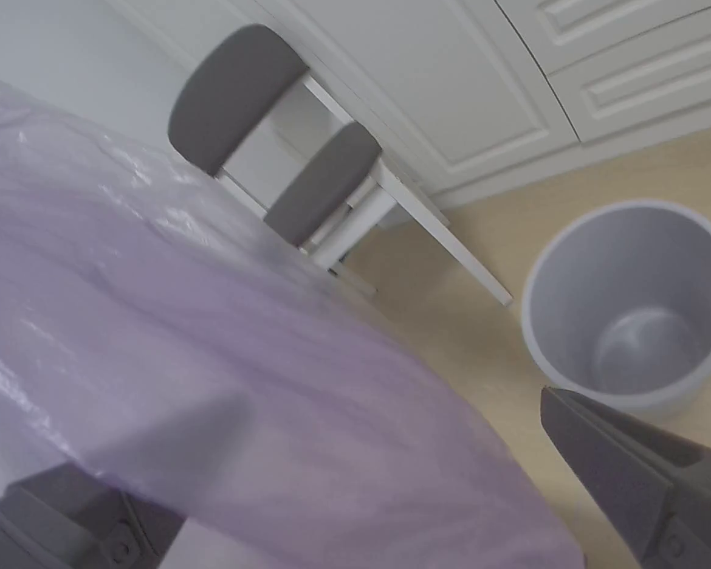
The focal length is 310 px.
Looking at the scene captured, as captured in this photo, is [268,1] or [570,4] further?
[268,1]

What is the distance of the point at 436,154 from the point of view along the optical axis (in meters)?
0.774

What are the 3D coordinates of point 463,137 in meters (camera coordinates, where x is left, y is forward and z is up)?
(-0.262, 0.688, 0.357)

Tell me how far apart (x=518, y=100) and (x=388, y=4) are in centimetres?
33.6

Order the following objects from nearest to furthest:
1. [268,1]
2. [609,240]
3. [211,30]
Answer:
1. [609,240]
2. [268,1]
3. [211,30]

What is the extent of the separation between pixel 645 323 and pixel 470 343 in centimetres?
34.6

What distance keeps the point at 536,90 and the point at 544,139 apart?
13.0 cm

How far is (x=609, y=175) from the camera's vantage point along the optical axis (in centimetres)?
54.3

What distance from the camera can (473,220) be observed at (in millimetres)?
849

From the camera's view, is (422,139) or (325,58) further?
(422,139)

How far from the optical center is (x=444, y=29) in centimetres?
46.8

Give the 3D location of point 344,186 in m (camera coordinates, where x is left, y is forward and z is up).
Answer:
(0.017, 0.433, 0.137)

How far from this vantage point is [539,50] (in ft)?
1.388

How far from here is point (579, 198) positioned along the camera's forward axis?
58.9 cm

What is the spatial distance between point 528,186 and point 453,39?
43.6 centimetres

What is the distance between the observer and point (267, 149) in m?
0.985

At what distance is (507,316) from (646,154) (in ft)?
1.583

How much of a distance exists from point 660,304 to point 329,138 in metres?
0.885

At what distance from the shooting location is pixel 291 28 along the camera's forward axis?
58.3cm

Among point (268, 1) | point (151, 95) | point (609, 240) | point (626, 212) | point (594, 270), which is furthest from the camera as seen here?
point (151, 95)

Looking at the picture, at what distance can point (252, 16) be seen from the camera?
57.9 centimetres

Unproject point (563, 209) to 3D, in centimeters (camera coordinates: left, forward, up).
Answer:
(-47.5, 61.6, 16.2)

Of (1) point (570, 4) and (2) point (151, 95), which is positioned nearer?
(1) point (570, 4)
